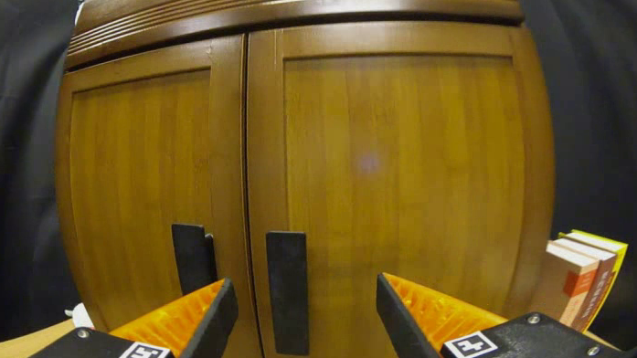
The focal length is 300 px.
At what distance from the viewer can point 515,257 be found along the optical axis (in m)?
0.23

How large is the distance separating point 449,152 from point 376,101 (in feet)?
0.26

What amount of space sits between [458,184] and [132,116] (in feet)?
1.09

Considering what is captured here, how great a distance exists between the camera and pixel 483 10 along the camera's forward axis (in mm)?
216

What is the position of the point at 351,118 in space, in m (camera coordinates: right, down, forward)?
(0.028, -0.057, 0.239)

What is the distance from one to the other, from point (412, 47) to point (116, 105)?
319 millimetres

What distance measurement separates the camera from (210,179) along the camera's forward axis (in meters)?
0.26

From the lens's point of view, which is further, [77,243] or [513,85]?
[77,243]

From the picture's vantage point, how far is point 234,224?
26.2 centimetres

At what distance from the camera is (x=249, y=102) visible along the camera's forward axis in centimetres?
24.8

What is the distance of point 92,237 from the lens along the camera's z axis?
0.28m

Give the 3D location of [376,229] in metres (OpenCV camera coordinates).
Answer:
(0.050, 0.050, 0.244)

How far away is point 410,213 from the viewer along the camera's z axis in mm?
239

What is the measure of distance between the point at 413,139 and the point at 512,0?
0.23m

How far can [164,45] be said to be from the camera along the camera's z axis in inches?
10.18

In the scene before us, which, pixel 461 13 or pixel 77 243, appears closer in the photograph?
pixel 461 13

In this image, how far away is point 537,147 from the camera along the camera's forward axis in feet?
0.70

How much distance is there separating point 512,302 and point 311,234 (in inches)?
9.20

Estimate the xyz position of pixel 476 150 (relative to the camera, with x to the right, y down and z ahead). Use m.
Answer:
(0.137, -0.024, 0.226)

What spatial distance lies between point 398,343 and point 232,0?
0.35 metres
